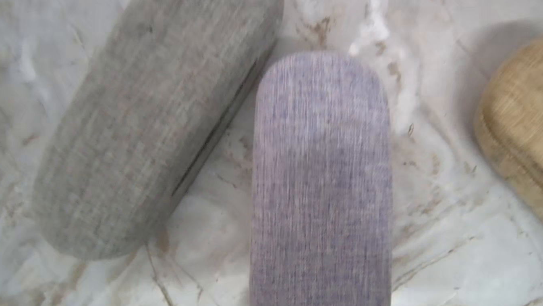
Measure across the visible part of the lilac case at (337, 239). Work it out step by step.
Actual span ≈ 5.6 cm
Opposite edges: (252, 238), (390, 240)
Span in pixels = √((390 − 252)² + (240 − 238)²) = 138 px
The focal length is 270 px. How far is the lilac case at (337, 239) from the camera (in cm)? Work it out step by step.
Distance from the camera = focal length × actual span / span in pixels = 270 × 5.6 / 138 = 11.0 cm
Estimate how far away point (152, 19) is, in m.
0.12
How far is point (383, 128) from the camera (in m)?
0.12
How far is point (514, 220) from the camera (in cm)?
13.8
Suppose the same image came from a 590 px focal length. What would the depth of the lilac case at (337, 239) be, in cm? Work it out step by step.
Distance from the camera = focal length × actual span / span in pixels = 590 × 5.6 / 138 = 23.9 cm
